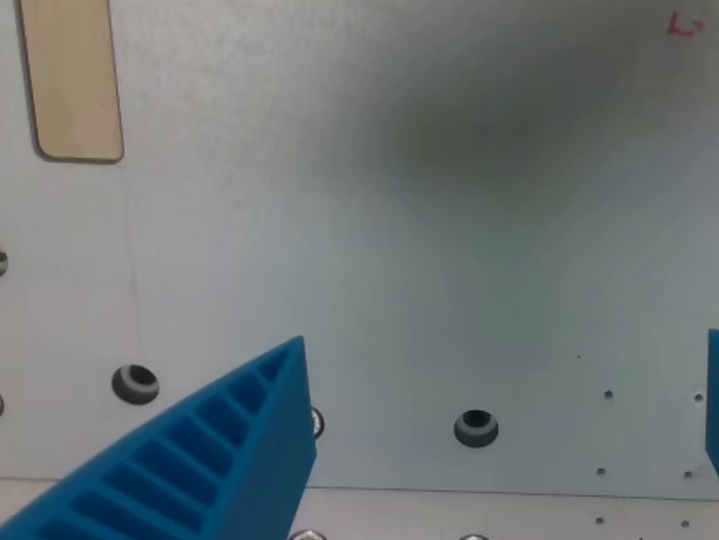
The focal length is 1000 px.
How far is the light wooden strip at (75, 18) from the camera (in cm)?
33.7
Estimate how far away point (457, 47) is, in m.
0.344
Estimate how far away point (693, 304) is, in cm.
38.8
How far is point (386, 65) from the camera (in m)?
0.346
